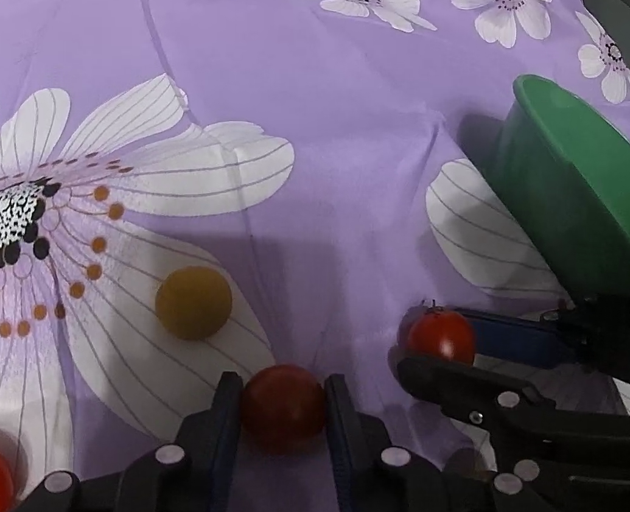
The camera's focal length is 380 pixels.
how far apart the point at (129, 420) and the point at (369, 170)
(in centimetres)
around 14.3 centimetres

Is it more than 4.3 centimetres from the camera to the point at (420, 490)? Reply YES or NO.
YES

Where along the depth axis is the point at (129, 420), counting from the camera? (in centimetres)
around 10.3 centimetres

The point at (82, 73) and the point at (318, 368): which is further from the camera?
the point at (82, 73)

What's the distance from my viewpoint to the point at (147, 112)? (in centimetres)
around 18.0 centimetres

